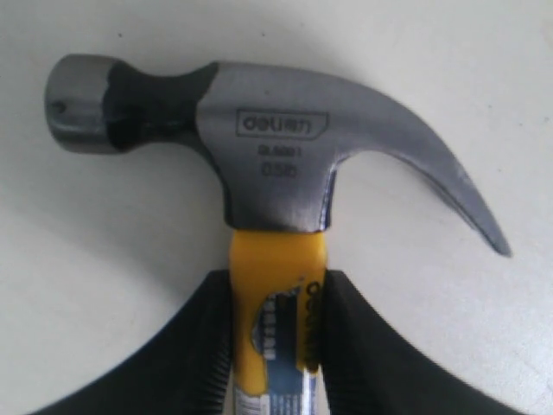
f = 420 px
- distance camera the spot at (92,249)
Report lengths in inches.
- approx. 4.9 in
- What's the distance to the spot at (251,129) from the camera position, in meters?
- approx. 0.093 m
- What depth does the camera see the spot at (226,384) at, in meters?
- approx. 0.108 m
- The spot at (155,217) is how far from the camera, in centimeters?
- approx. 12.2 cm
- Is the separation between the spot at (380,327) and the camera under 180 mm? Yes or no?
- yes
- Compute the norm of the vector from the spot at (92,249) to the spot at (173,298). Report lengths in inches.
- approx. 1.1 in
